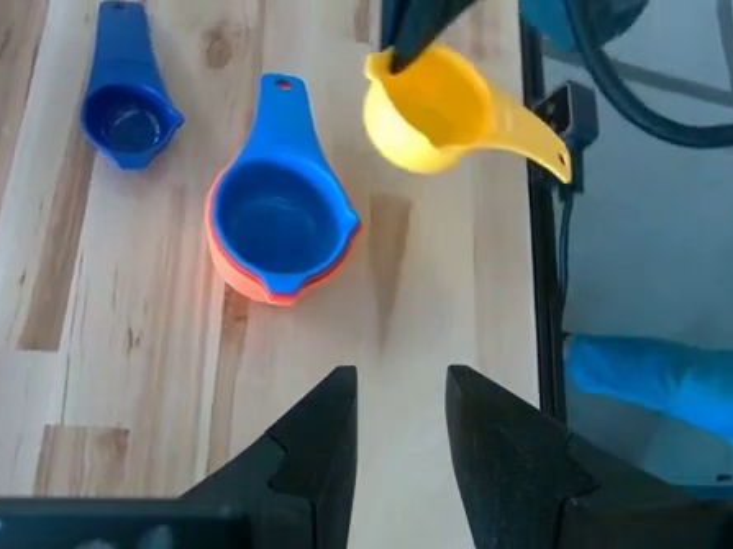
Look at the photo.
fingertip-to-yellow measuring cup seen at column 438, row 113 distance (mm) = 228
fingertip plane to the blue cup seen at column 132, row 117 (mm) = 260
fingers to the handle seen at column 522, row 133 forward along the approach axis (mm) = 220
left-right and up-down from the tool axis to the blue cup seen at column 132, row 117 (mm; positive means right and up) = -156, +50
Fingers up or down in cam image for the handle seen at column 522, row 133 = up
